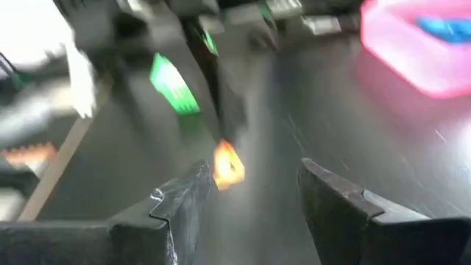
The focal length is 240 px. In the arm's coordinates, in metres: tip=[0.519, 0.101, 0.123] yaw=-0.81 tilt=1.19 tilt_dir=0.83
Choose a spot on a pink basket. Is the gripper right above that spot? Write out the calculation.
Pink basket: pixel (429, 61)
Spot straight below the gripper: (271, 263)
Gap right in the image: about 0.205 m
Gap up in the image: about 0.189 m
Image right, in the arm's axes = (cos(yaw), sin(yaw)) = (cos(-0.81), sin(-0.81)) = (0.689, -0.724)
Image up, in the arm's axes = (-sin(yaw), cos(yaw)) = (0.724, 0.689)
Move = gap right * image right + gap up * image up = 0.205 * (0.689, -0.724) + 0.189 * (0.724, 0.689) = (0.278, -0.018) m
Target = tip + move = (0.519, 0.101) + (0.278, -0.018) = (0.797, 0.083) m
Distance to move = sqrt(0.278^2 + (-0.018)^2) = 0.279 m
Lined up (within 0.02 m)? 0.279 >= 0.02, so no
